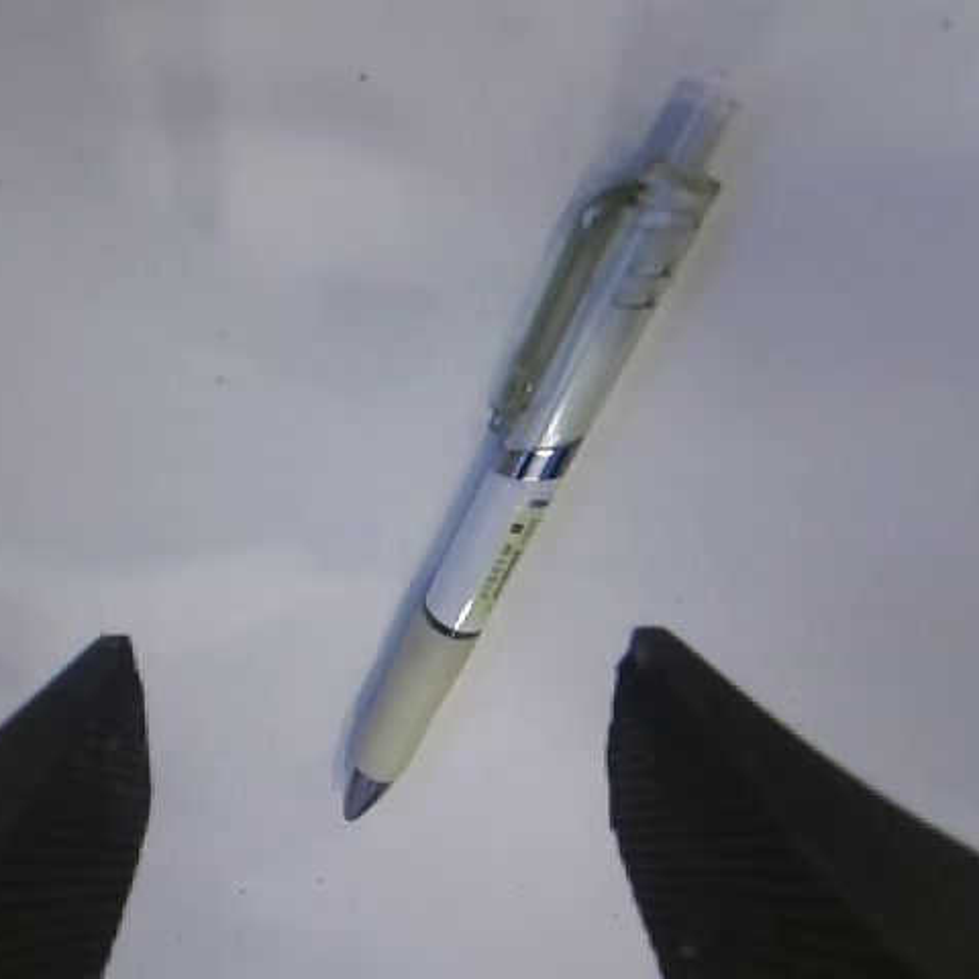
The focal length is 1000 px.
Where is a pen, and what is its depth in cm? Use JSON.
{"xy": [633, 229], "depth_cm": 14.2}
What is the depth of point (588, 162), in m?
0.146
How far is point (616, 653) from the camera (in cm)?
18.6
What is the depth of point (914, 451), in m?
0.161
